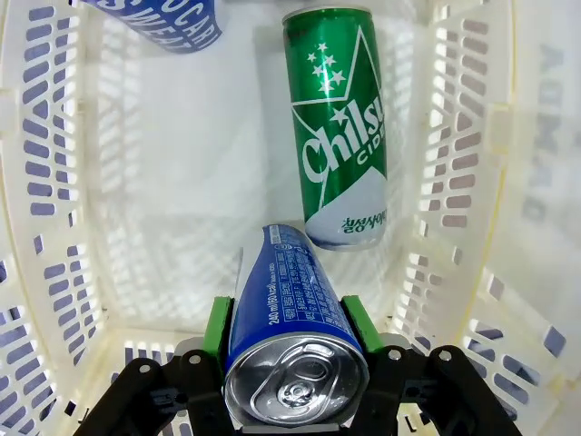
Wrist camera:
> From this vantage point, how far off is the spot at pixel [347, 282]? Answer in centimeters. Just the number.
24.7
> Depth estimate for the spot at pixel [303, 120], please. Answer in centimeters. Just the number.
15.4
> Where along the depth axis is the spot at pixel [50, 52], counting from the camera? Answer in centimeters. Just the number.
13.2
> How big is the depth gap between the spot at pixel [140, 230] and the spot at pixel [312, 50]? Answer in centimeters. Just the number.
8.3
> distance from camera to the spot at pixel [75, 238]? Answer in centimeters. Just the number.
19.0
> The spot at pixel [348, 274] is how far from the camera? Answer in centimeters. Just the number.
24.4
> If you stretched a string from the spot at pixel [75, 238] straight to the spot at pixel [140, 230], how long would it be? Answer in centimeters. Just the number.
4.8
